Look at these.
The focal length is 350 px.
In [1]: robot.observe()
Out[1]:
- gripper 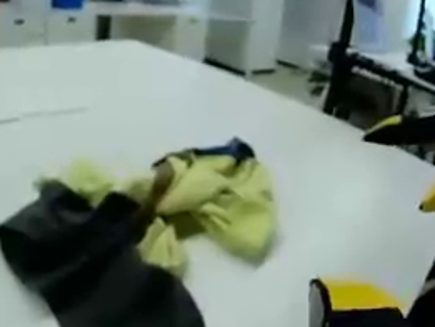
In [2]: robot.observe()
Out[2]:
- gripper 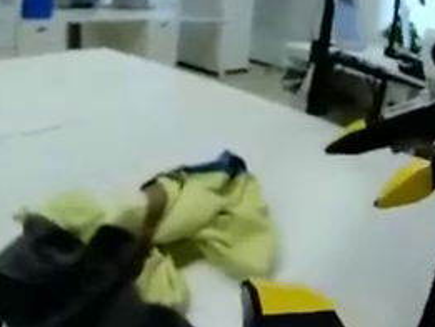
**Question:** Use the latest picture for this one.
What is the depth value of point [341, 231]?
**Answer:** ~40.0 cm

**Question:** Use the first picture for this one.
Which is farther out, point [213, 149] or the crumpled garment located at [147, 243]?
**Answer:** point [213, 149]

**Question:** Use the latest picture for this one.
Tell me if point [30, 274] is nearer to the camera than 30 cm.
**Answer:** yes

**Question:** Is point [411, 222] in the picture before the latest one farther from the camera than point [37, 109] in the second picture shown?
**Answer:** no

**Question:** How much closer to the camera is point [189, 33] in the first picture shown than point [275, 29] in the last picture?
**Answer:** 159.9 cm

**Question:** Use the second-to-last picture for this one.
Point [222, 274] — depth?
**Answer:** ~30.5 cm

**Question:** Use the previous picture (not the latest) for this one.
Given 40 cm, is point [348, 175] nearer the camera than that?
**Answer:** no

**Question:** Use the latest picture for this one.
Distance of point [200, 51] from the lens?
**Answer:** ~430.8 cm

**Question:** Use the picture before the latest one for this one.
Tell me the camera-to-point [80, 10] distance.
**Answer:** ~227.2 cm

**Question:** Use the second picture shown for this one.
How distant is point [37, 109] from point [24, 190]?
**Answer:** ~28.5 cm

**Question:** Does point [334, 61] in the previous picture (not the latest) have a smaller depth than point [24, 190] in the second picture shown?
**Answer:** no

